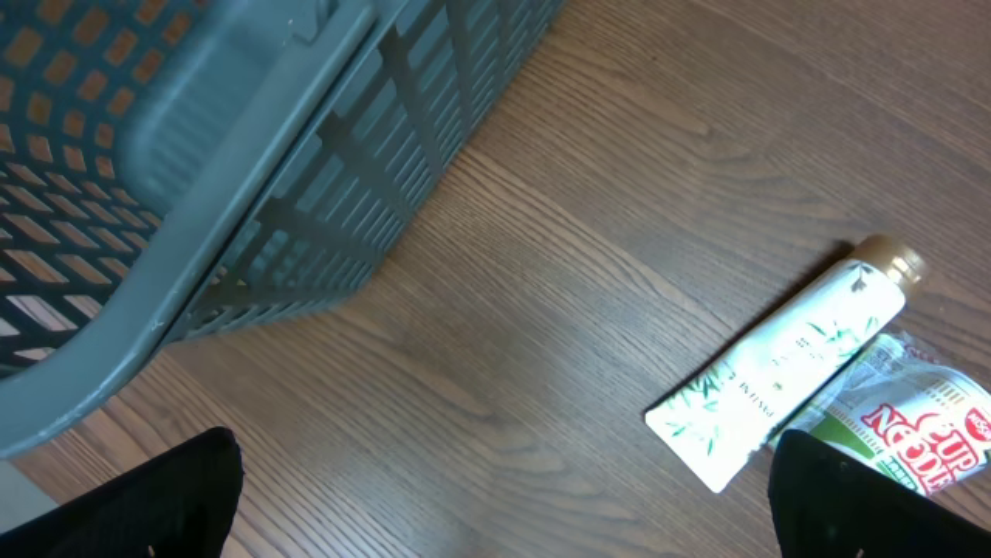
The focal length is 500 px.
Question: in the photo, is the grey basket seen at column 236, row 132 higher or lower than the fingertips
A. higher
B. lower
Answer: A

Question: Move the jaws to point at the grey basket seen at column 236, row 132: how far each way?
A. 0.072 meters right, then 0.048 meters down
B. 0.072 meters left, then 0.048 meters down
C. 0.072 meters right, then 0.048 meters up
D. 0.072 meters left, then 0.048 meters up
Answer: D

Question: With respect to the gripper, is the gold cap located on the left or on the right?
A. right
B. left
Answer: A

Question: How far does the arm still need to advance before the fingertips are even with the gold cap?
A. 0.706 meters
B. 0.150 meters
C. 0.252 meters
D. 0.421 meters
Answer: C

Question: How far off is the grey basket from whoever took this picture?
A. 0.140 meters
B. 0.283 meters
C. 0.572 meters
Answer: A

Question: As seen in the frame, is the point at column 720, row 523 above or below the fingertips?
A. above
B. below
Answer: B

